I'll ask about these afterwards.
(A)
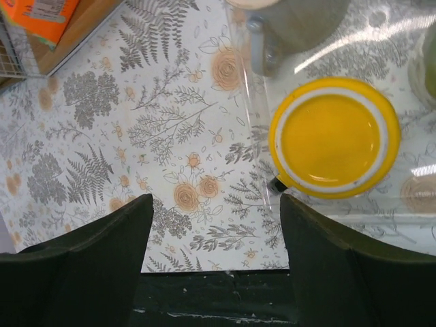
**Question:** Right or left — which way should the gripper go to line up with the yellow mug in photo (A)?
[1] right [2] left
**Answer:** [1] right

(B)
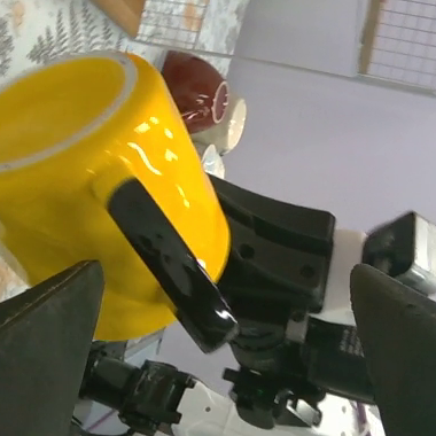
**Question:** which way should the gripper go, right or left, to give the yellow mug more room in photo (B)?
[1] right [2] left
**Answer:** [1] right

